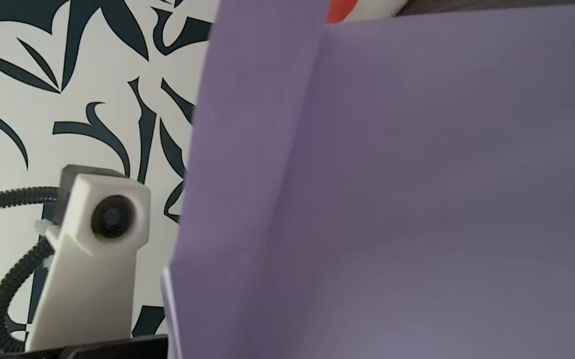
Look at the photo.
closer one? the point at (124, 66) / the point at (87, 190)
point at (87, 190)
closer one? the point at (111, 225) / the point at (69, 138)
point at (111, 225)
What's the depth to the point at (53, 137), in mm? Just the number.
582
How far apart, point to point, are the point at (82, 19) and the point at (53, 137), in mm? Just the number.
189
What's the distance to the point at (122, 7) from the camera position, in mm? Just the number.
609
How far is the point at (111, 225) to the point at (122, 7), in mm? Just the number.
569
